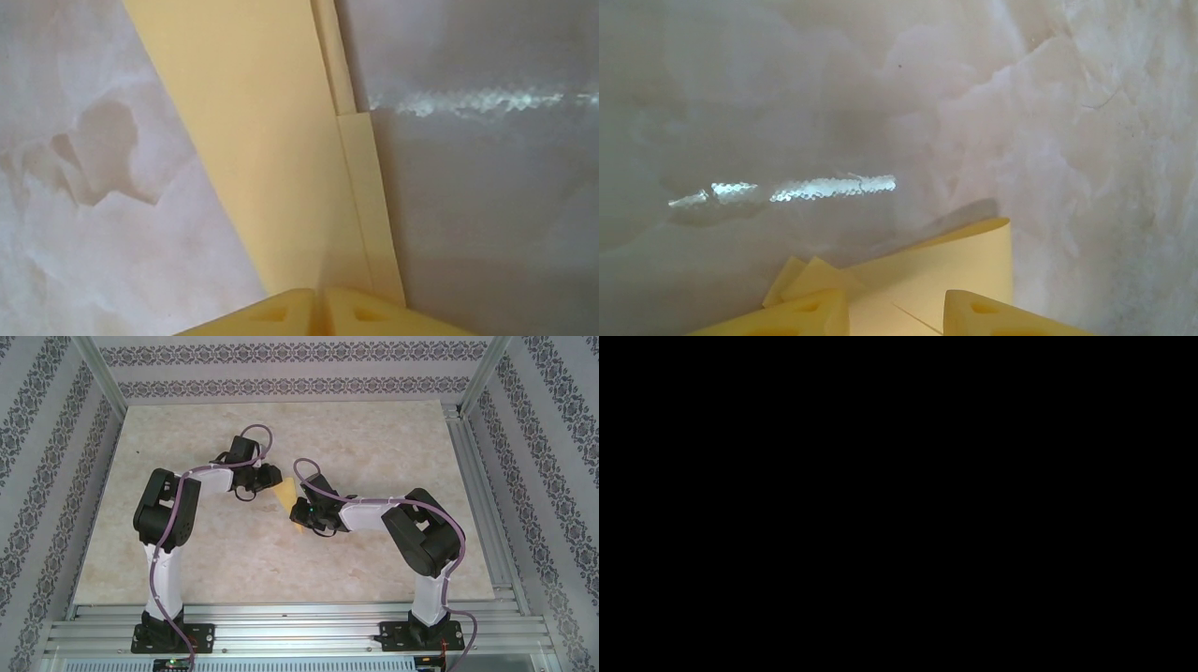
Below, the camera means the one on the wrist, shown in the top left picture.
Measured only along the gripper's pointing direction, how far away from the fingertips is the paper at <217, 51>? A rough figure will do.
About 3 centimeters.
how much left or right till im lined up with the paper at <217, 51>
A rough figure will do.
It comes to 2 centimeters to the left.
